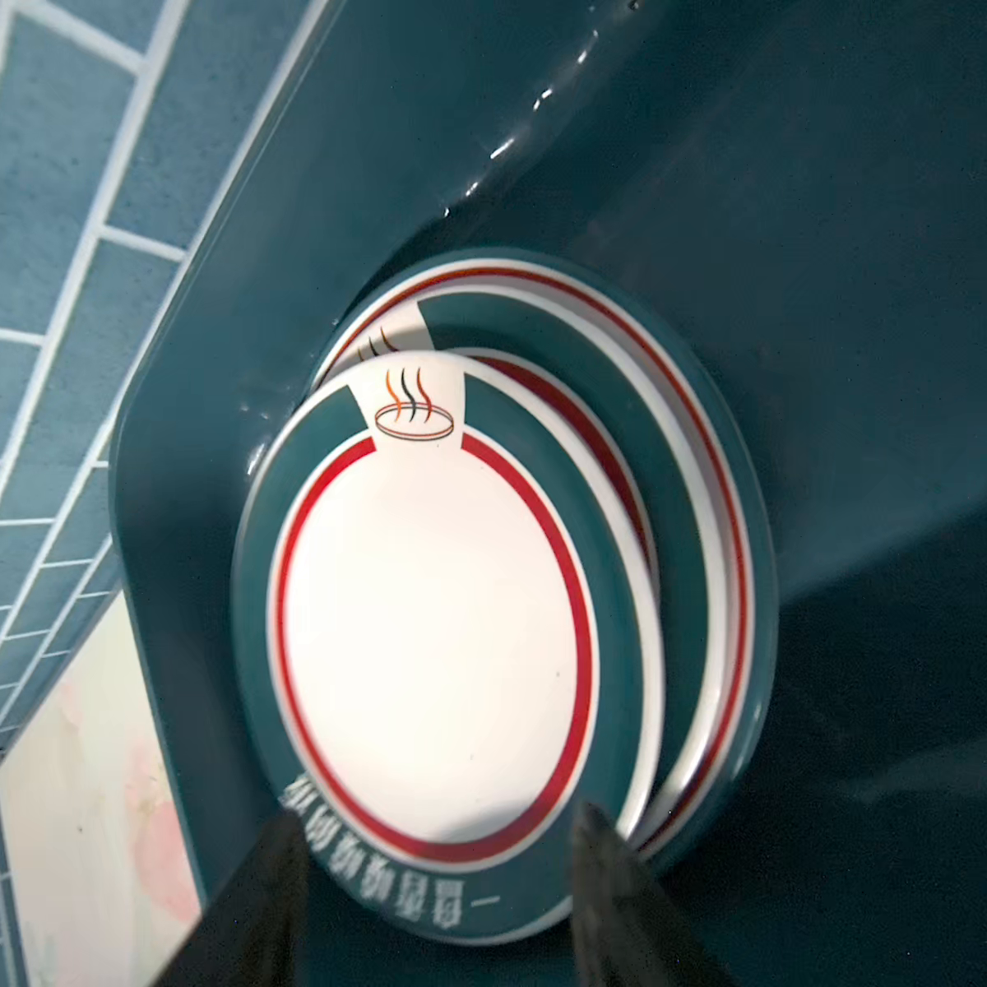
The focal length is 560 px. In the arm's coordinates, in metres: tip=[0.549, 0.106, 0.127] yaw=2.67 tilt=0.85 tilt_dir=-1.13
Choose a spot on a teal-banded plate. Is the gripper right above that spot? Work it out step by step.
Teal-banded plate: at (450, 628)
Going straight down, the gripper lands at: (602, 721)
Error right in the image ≈ -0.055 m
Error up in the image ≈ 0.016 m
Image right, in the arm's axes = (cos(yaw), sin(yaw)) = (cos(2.67), sin(2.67)) = (-0.891, 0.454)
Image up, in the arm's axes = (-sin(yaw), cos(yaw)) = (-0.454, -0.891)
Move = error right * image right + error up * image up = -0.055 * (-0.891, 0.454) + 0.016 * (-0.454, -0.891) = (0.042, -0.039) m
Goal = tip + move = (0.549, 0.106) + (0.042, -0.039) = (0.591, 0.067) m
Length of the move = sqrt(0.042^2 + (-0.039)^2) = 0.057 m
Lined up (within 0.02 m)? 0.057 >= 0.02, so no
